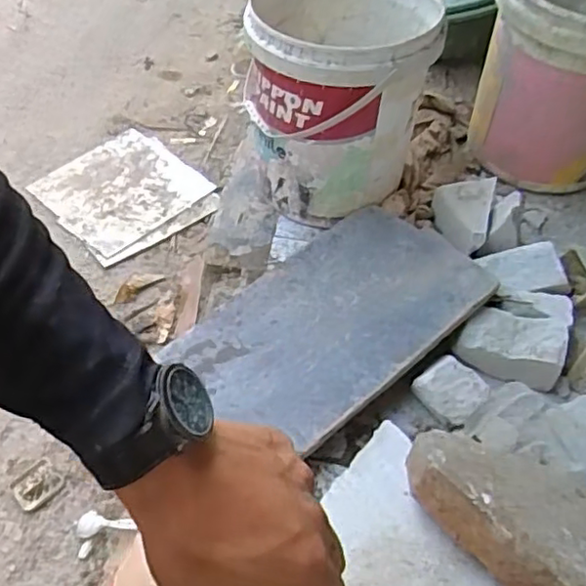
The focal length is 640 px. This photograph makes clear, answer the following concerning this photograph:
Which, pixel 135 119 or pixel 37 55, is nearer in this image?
pixel 135 119

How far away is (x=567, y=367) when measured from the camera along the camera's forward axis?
101.3cm

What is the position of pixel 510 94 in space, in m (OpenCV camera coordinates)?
(0.390, -0.360, 1.169)

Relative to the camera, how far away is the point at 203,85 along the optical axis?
169.7cm

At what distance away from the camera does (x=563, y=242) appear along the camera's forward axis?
123.7 centimetres

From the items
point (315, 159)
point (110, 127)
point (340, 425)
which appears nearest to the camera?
point (340, 425)

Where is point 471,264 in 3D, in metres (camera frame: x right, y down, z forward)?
(0.279, -0.048, 1.043)

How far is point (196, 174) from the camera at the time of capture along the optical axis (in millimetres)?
1434

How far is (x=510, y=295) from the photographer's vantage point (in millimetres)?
1030

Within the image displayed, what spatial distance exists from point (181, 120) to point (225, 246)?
55.5cm

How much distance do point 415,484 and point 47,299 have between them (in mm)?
580

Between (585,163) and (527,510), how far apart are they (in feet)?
2.541

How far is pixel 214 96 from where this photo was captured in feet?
5.415

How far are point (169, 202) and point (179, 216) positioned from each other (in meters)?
0.059

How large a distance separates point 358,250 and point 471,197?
24.5cm

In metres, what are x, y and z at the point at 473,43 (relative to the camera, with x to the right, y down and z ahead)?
(0.444, -0.619, 1.584)

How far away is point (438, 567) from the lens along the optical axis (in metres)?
0.741

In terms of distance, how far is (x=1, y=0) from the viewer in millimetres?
1909

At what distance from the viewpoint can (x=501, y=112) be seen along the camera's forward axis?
3.952 feet

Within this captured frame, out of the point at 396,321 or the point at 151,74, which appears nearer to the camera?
the point at 396,321

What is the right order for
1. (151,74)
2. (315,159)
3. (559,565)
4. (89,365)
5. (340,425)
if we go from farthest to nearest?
1. (151,74)
2. (315,159)
3. (340,425)
4. (559,565)
5. (89,365)

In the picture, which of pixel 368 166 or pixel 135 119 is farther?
pixel 135 119

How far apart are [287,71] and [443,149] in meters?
0.532
